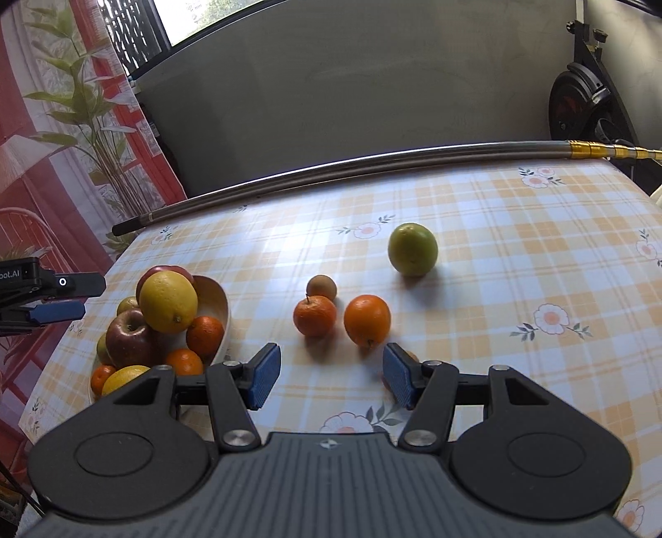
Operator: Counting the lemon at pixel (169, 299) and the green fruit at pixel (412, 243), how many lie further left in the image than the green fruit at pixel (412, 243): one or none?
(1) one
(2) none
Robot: 1
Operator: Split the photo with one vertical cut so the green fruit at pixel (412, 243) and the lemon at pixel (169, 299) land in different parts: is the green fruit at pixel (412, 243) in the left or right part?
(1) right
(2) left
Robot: 1
